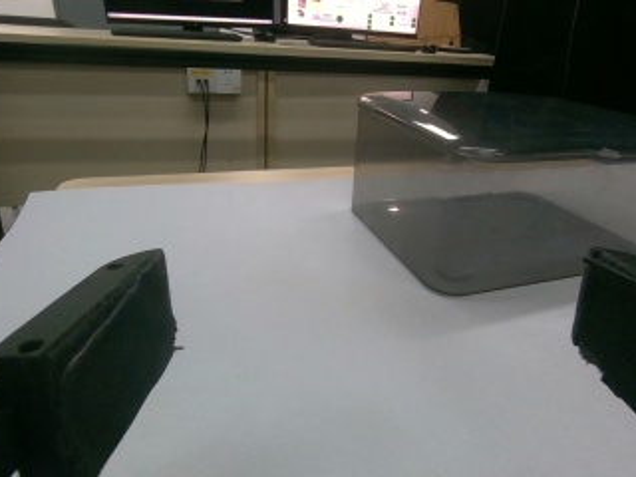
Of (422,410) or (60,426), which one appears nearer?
(60,426)

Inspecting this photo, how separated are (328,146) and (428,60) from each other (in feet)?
1.542

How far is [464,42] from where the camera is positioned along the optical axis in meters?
2.063

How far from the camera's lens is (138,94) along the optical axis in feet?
4.396

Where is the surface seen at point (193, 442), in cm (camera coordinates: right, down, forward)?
(-5.2, 8.5, 18.1)

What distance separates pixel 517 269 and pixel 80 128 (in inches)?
55.11

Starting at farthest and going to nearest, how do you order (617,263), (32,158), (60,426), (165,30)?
1. (165,30)
2. (32,158)
3. (617,263)
4. (60,426)

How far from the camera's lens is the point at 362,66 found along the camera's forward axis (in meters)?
1.561

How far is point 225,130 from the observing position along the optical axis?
148.6cm

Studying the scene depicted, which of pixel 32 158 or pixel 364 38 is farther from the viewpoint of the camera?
pixel 364 38

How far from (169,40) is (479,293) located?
4.261ft

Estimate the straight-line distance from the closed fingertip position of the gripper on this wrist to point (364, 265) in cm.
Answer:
20.5

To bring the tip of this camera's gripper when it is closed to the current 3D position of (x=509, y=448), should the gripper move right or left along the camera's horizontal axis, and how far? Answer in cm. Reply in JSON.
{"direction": "right", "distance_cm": 7.1}

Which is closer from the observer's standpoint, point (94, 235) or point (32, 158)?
point (94, 235)

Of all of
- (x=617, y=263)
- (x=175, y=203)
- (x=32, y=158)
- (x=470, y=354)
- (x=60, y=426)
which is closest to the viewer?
(x=60, y=426)

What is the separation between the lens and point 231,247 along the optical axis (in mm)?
330

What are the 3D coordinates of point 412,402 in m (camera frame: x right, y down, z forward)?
(0.045, 0.079, 0.205)

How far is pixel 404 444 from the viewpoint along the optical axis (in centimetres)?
18.5

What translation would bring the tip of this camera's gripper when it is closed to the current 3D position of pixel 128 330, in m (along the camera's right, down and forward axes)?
(-0.045, 0.008, -0.039)

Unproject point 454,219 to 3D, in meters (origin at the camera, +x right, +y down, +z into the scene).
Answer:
(0.084, -0.012, 0.263)

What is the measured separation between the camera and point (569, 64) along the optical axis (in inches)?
54.03

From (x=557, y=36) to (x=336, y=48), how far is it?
0.715m

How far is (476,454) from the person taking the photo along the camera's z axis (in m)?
0.182

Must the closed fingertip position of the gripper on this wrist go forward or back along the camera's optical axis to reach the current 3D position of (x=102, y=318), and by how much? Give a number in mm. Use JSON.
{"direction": "back", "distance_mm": 45}

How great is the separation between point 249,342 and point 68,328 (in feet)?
0.589

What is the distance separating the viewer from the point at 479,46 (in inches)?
78.20

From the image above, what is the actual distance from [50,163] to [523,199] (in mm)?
1464
